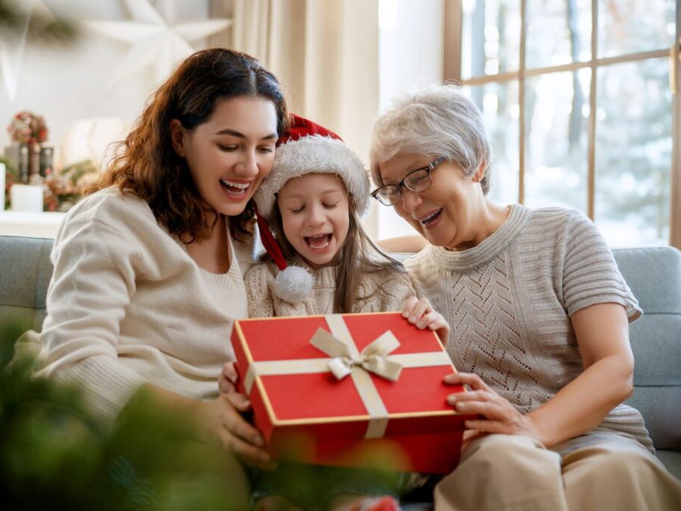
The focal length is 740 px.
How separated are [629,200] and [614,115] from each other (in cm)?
38

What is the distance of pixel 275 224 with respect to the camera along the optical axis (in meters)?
1.79

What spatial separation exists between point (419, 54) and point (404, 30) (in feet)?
0.48

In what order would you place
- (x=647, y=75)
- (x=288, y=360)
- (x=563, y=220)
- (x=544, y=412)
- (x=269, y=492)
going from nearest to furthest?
1. (x=269, y=492)
2. (x=288, y=360)
3. (x=544, y=412)
4. (x=563, y=220)
5. (x=647, y=75)

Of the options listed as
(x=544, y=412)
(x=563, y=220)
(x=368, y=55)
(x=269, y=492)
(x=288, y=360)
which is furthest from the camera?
(x=368, y=55)

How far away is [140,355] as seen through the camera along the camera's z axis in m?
1.45

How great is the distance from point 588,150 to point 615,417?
1963 mm

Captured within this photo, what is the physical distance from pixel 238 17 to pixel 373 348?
3207mm

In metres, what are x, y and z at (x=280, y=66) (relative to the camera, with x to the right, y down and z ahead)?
(-0.32, -0.99, 3.89)

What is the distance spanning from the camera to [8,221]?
3.27 m

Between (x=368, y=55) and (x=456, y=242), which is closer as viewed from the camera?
(x=456, y=242)

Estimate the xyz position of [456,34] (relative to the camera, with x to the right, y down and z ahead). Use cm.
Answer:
(60, -114, 384)

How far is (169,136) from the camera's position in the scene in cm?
160

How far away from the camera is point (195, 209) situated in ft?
5.26

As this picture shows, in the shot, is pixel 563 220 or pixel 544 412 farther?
pixel 563 220

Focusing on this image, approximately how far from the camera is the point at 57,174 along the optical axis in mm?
3578

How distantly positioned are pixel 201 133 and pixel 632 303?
0.98 meters

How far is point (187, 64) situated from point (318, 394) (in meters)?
0.83

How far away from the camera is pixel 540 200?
141 inches

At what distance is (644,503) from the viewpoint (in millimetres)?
1242

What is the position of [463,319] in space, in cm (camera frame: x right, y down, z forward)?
(29, 15, 173)

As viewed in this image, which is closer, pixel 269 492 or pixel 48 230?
pixel 269 492

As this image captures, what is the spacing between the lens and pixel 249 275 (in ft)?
5.70
